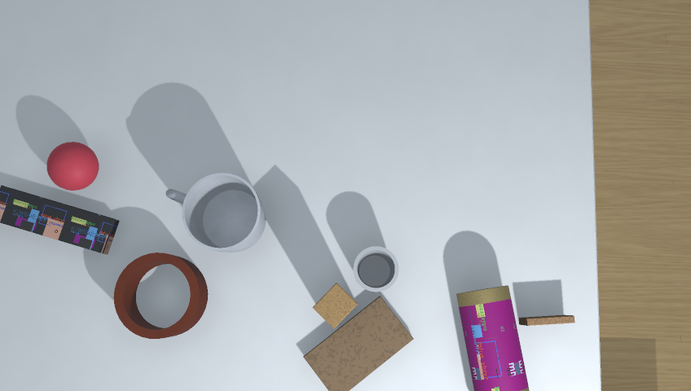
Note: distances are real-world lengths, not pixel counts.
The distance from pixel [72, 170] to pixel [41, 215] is 3.0 inches.
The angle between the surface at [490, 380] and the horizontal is 31°.
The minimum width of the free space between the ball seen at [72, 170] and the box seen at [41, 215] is 0.7 inches.
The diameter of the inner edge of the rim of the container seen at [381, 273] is 1.7 inches.
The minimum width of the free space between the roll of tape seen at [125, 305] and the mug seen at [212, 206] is 1.1 inches.
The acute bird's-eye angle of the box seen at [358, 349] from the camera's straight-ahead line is 55°.
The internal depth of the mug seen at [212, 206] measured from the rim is 3.0 inches.
